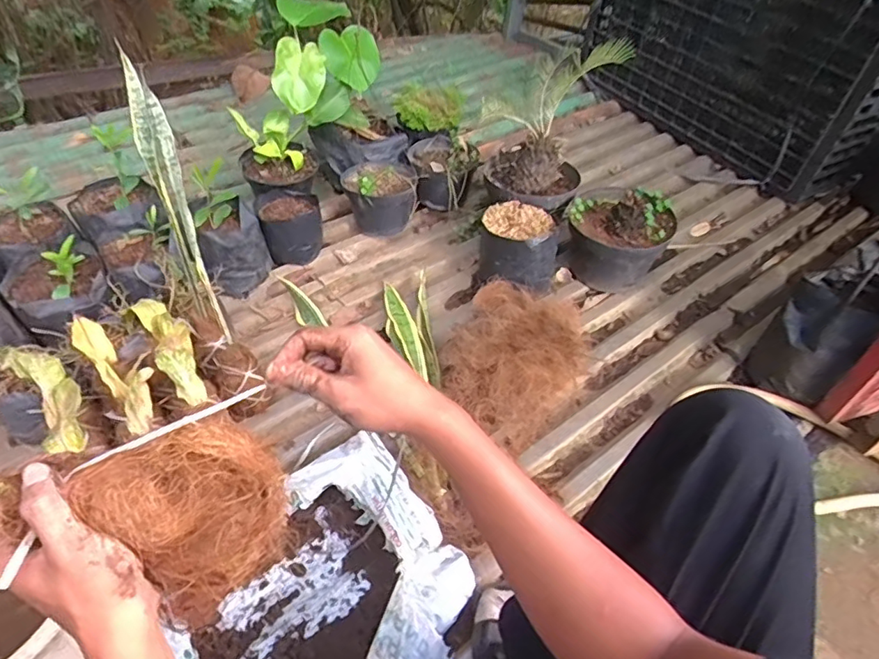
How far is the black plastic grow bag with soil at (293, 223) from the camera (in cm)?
120.1
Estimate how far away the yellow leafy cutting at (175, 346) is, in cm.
85.5
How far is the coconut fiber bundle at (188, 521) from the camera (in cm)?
37.1
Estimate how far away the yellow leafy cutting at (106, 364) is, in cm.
81.5
